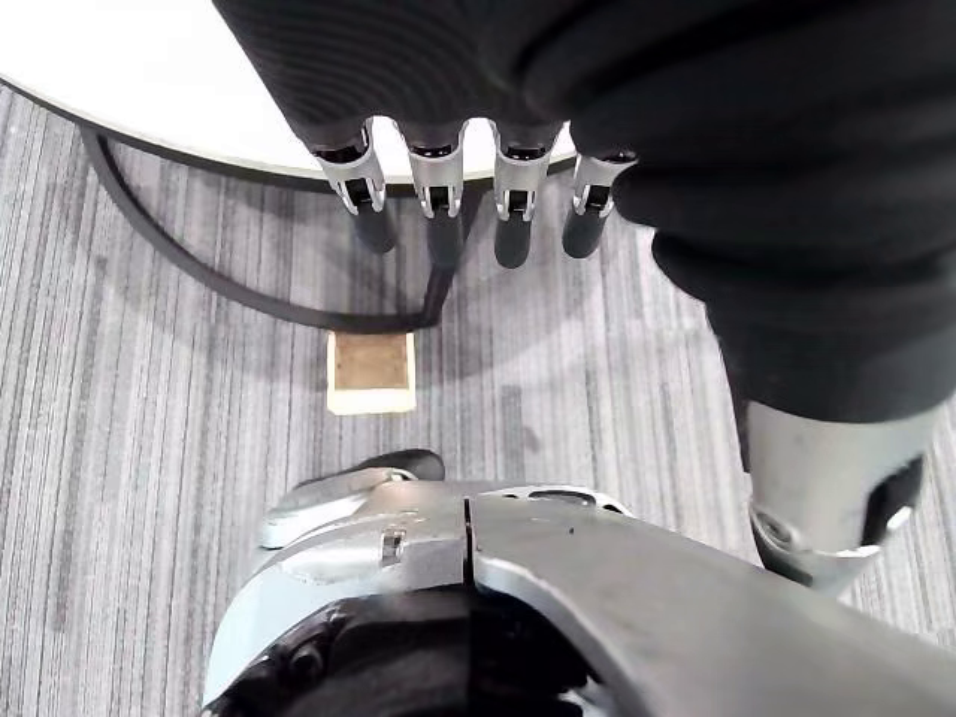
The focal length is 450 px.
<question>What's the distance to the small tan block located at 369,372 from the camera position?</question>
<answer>58.5 cm</answer>
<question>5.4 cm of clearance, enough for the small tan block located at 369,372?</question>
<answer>no</answer>
